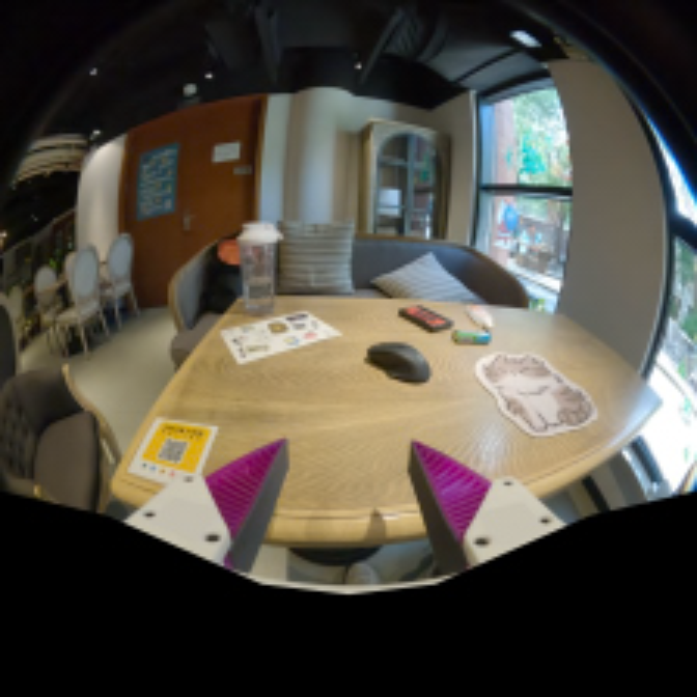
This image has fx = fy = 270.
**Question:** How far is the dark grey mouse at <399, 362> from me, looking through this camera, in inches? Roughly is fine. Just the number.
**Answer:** 17

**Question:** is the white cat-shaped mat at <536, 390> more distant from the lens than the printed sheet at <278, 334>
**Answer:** no

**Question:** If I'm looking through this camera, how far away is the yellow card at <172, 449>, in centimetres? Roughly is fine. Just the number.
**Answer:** 26

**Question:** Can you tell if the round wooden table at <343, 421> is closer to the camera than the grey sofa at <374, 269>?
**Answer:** yes

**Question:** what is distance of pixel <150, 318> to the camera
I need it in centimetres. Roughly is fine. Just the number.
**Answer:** 249

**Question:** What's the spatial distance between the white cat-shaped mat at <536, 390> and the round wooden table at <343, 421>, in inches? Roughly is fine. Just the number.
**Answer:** 14

